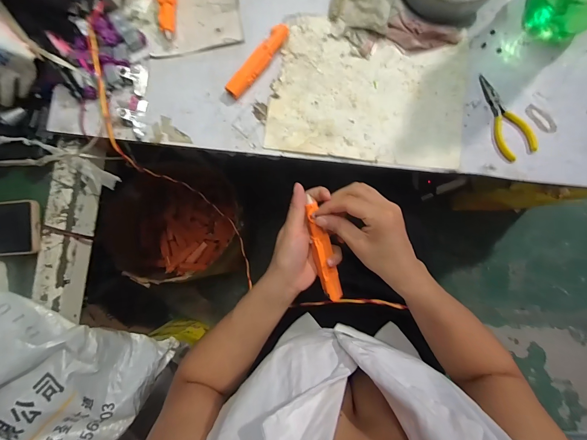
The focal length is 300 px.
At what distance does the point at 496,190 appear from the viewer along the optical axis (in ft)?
2.729

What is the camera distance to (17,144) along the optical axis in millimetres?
447

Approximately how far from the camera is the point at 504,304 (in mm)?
1035

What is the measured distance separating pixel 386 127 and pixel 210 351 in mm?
377

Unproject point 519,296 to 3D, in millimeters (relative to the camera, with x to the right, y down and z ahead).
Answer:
(767, 261, 1020)

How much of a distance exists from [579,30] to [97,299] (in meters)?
1.171

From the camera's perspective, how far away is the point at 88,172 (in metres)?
0.450

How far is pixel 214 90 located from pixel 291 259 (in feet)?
0.907

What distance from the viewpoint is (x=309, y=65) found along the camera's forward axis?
435 millimetres

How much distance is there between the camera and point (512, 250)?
1.011m

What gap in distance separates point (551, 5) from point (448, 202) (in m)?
0.677

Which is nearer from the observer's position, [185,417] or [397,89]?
[185,417]

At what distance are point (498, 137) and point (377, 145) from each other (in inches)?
6.59

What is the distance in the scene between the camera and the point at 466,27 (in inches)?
17.04

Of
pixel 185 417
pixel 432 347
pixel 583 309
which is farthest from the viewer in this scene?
pixel 583 309

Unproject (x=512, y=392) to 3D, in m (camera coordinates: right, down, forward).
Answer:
(0.233, 0.184, 0.321)

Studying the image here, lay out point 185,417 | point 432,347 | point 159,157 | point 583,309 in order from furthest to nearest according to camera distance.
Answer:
point 583,309 > point 159,157 > point 432,347 > point 185,417

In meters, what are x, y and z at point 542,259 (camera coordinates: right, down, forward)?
(0.824, 0.130, 0.996)

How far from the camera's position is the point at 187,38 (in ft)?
1.429

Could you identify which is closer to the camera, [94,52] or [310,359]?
[310,359]

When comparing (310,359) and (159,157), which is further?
(159,157)

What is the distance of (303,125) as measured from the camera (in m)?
0.427

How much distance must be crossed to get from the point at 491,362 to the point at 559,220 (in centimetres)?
97.8
